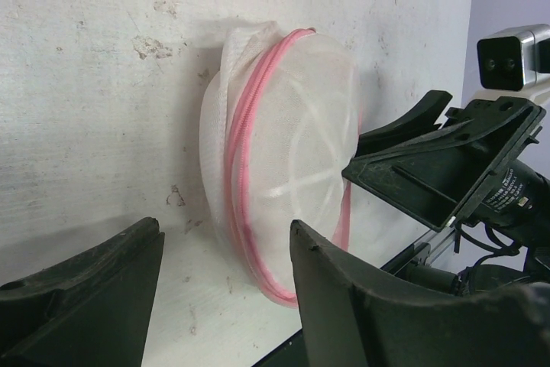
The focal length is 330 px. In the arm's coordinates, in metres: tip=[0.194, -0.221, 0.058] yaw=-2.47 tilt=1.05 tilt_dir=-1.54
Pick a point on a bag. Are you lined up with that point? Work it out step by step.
Bag: pixel (280, 110)
Going straight down, the gripper lands at: (163, 210)
Gap right in the image ≈ 0.040 m
Gap up in the image ≈ 0.054 m
Image right, in the arm's axes = (cos(yaw), sin(yaw)) = (cos(-2.47), sin(-2.47)) = (-0.783, -0.622)
Image up, in the arm's axes = (-sin(yaw), cos(yaw)) = (0.622, -0.783)
Move = gap right · image right + gap up · image up = 0.040 · (-0.783, -0.622) + 0.054 · (0.622, -0.783) = (0.002, -0.067) m
Target = tip + move = (0.194, -0.221) + (0.002, -0.067) = (0.196, -0.288) m
Length of the move = √(0.002² + (-0.067)²) = 0.067 m
Lined up (within 0.02 m)? 0.067 ≥ 0.02, so no
